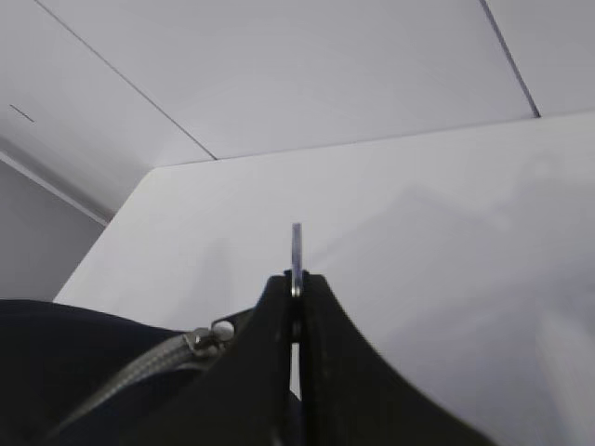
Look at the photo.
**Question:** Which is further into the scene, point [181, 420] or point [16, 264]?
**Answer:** point [16, 264]

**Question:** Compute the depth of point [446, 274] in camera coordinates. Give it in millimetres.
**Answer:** 284

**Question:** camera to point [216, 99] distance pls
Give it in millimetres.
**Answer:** 472

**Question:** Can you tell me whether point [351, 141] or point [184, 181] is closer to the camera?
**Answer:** point [351, 141]

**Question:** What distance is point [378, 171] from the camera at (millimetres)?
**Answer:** 382

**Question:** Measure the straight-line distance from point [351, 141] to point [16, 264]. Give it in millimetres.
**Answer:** 944

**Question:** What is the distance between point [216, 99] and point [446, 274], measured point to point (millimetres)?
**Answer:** 300

